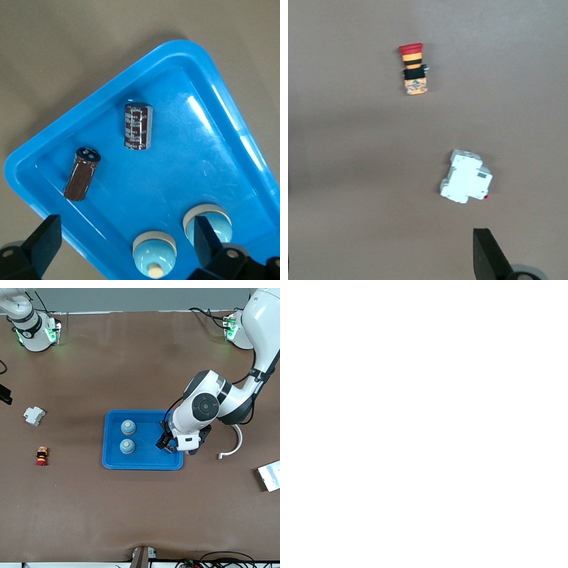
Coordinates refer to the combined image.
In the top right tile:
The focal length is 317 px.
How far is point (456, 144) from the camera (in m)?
0.530
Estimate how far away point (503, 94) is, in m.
0.508
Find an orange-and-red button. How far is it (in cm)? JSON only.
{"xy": [414, 70], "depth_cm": 48.5}
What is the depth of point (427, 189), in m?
0.549
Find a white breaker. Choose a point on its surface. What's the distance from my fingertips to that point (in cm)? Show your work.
Where the fingertips would meet: at (379, 235), depth ≈ 16.4 cm
White breaker: at (466, 177), depth ≈ 50.3 cm
Ahead = object depth - fingertip depth = 50.3 - 16.4 = 33.9 cm
Right of the fingertips ≈ 11.5 cm
Down from the fingertips ≈ 3.1 cm
Total distance = sqrt(ahead^2 + right^2 + down^2) = sqrt(33.9^2 + 11.5^2 + 3.1^2) = 35.9 cm
